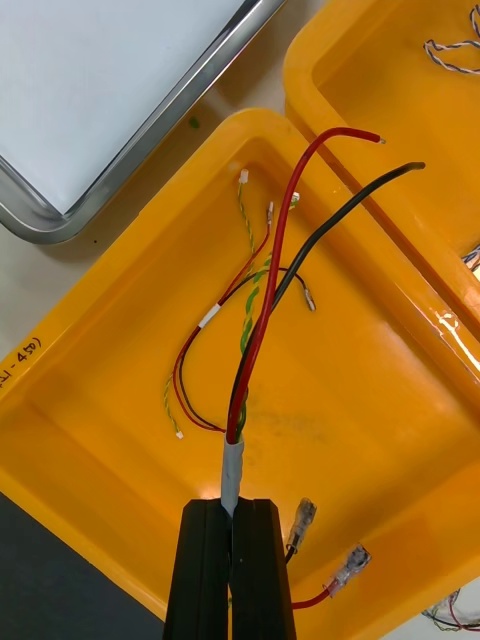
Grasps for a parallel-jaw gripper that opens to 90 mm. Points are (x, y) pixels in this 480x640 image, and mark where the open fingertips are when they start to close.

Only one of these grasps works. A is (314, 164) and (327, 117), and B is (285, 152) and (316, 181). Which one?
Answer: B

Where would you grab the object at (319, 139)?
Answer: [[291, 132], [330, 170]]

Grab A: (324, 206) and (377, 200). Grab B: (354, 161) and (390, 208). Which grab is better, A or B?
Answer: B

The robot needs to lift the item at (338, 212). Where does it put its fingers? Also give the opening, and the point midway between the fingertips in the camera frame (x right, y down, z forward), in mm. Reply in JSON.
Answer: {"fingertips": [[335, 182], [366, 223]], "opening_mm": 29, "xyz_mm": [65, -63, 214]}

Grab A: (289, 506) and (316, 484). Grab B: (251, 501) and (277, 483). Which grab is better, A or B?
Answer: A

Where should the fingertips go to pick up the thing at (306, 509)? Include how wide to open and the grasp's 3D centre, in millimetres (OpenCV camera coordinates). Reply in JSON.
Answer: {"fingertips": [[288, 508], [319, 484]], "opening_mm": 35, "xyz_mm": [62, 151, 336]}

